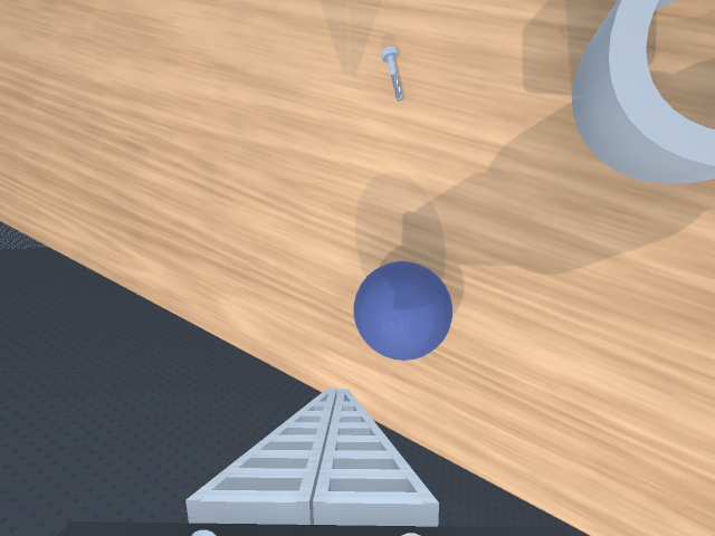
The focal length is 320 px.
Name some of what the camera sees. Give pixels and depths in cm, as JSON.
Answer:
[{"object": "ball", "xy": [402, 310], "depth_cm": 16.2}, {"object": "bolt", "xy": [390, 60], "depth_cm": 19.6}]

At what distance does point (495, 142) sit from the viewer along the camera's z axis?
18.9 centimetres

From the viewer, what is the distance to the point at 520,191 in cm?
18.8

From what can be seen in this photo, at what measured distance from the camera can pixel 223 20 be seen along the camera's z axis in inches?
9.25

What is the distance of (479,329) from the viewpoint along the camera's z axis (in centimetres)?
20.5

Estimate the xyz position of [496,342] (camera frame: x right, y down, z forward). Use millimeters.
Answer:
(87, 46, 203)

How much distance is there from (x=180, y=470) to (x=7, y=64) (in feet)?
1.663

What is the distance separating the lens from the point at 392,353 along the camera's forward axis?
172 mm

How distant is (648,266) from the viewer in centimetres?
17.4

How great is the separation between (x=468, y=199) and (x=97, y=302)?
0.897 metres

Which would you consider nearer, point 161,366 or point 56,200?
point 56,200

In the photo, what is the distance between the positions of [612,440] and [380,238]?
182 millimetres

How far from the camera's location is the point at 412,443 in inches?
25.82

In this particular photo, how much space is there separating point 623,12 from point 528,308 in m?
0.141

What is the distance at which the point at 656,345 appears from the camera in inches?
6.96

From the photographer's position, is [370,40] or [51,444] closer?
[370,40]

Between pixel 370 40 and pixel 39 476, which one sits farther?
pixel 39 476

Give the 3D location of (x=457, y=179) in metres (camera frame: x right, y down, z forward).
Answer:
(0.061, -0.054, 0.198)
